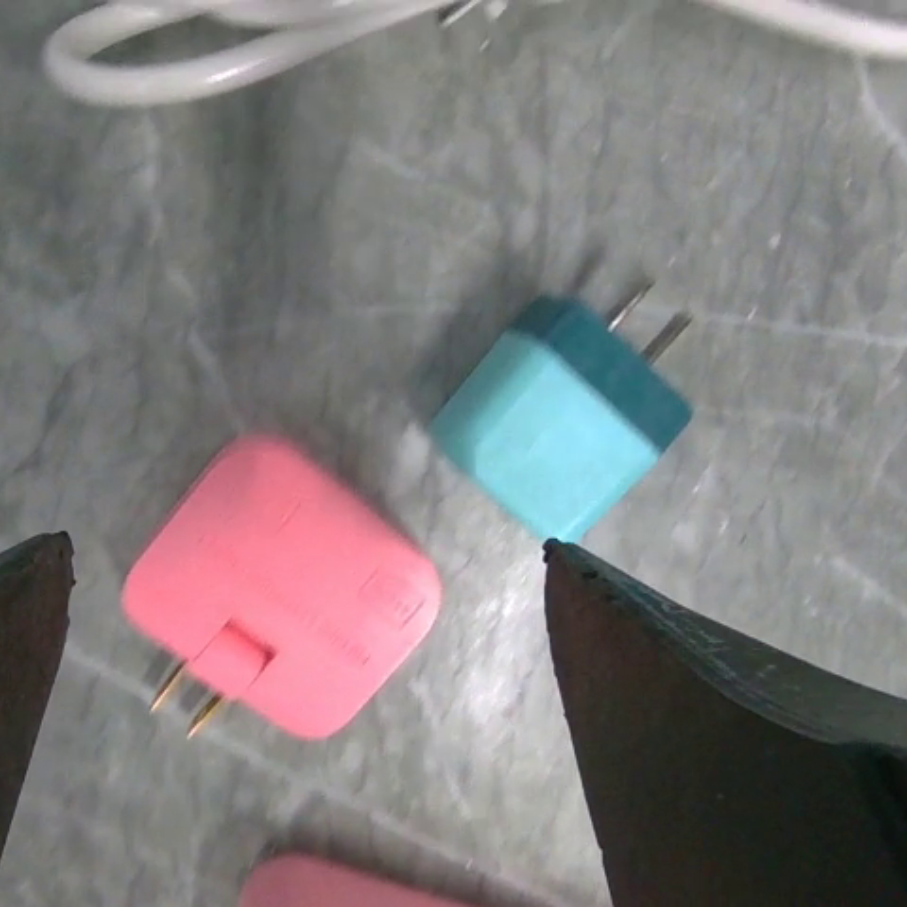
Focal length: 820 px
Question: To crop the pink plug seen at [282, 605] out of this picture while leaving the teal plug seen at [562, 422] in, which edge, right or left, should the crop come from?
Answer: left

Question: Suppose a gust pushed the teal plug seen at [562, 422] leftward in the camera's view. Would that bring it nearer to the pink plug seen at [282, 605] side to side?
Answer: yes

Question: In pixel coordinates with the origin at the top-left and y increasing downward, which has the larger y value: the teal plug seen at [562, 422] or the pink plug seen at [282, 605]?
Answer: the pink plug

